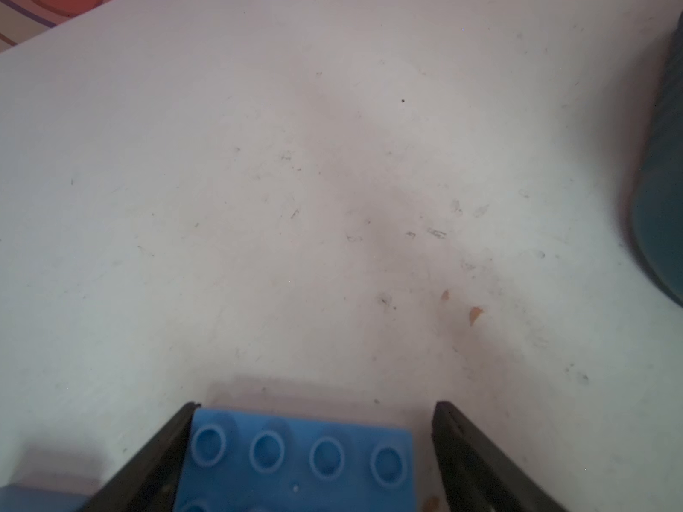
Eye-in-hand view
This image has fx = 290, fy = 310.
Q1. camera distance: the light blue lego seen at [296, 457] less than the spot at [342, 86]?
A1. yes

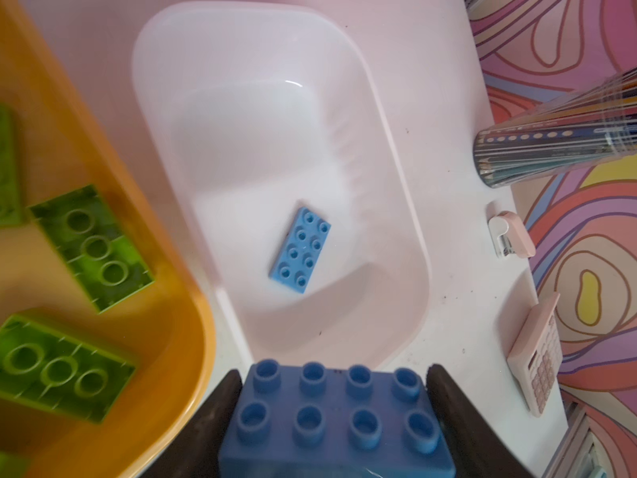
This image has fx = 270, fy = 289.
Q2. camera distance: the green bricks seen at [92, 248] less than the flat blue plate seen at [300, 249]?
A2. yes

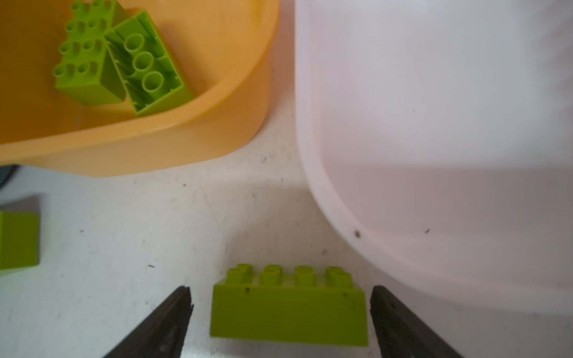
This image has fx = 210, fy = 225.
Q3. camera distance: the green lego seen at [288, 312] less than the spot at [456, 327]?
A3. yes

